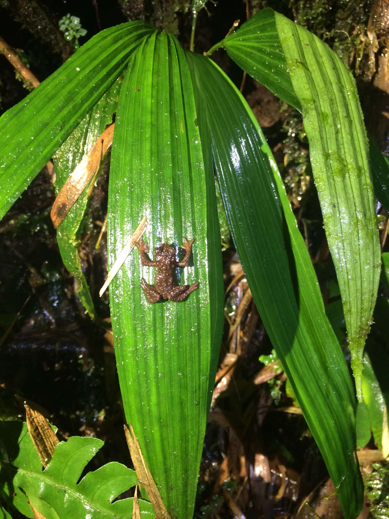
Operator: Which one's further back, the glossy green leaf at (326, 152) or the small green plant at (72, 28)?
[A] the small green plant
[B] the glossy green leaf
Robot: [A]
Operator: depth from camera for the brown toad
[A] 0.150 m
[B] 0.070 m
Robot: [A]
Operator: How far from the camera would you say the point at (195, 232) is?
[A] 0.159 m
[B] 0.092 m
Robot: [A]
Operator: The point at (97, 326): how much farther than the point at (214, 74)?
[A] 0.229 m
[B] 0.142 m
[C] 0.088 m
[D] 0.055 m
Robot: [C]
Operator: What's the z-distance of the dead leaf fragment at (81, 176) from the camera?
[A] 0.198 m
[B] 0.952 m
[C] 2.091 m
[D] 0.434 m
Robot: [A]
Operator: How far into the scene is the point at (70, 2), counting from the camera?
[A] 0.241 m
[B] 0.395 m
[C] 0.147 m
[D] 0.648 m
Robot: [A]
